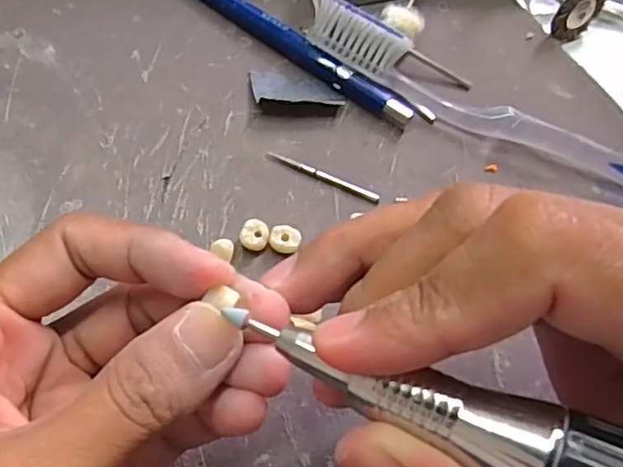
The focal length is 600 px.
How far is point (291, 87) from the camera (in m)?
0.234
